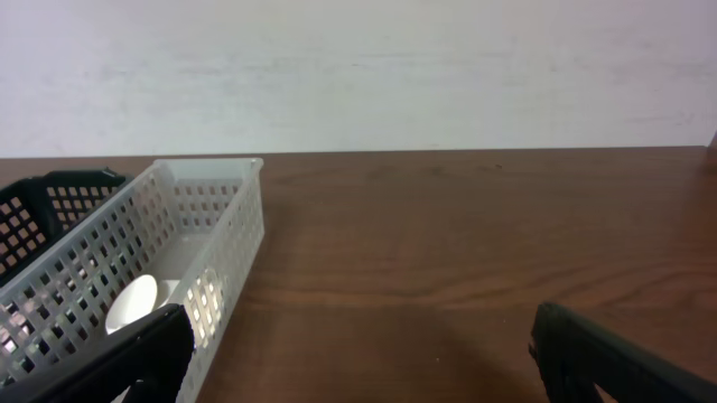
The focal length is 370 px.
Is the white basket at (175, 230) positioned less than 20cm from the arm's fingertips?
No.
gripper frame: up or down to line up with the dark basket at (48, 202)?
Down.
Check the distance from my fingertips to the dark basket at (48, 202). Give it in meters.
0.421m.
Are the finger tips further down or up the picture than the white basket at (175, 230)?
Down.
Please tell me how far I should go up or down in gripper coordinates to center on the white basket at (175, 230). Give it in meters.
Down: 0.136m.
